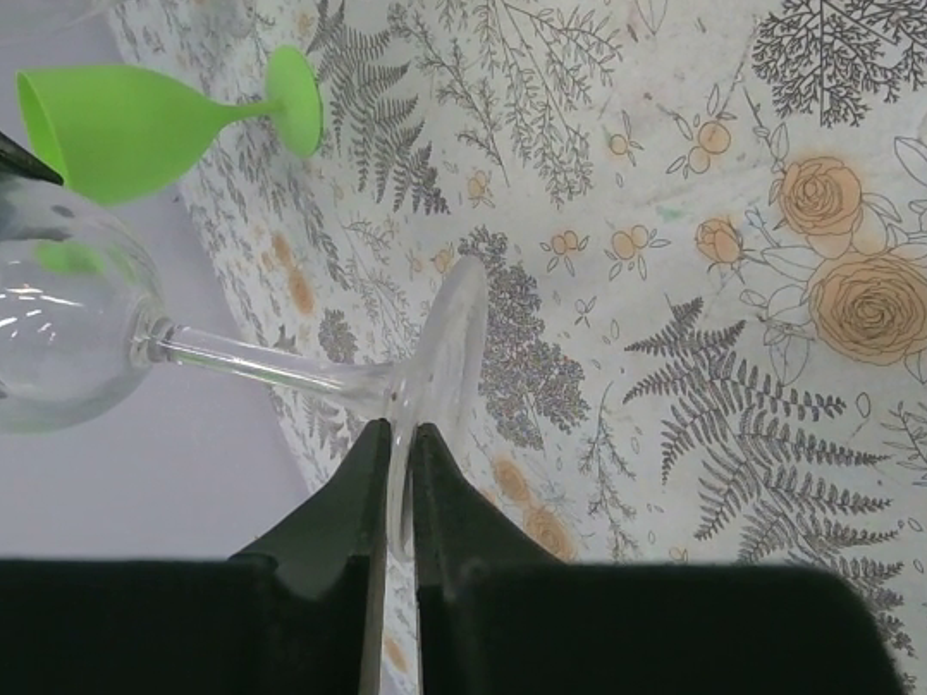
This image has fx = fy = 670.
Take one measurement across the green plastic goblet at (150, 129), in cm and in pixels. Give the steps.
True span ≈ 18.3 cm
Edges: (30, 141), (321, 114)
Span in the image = √((321 - 30)² + (141 - 114)²) = 292 px
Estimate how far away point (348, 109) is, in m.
0.42
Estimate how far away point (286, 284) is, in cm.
58.5
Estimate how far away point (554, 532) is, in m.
0.40
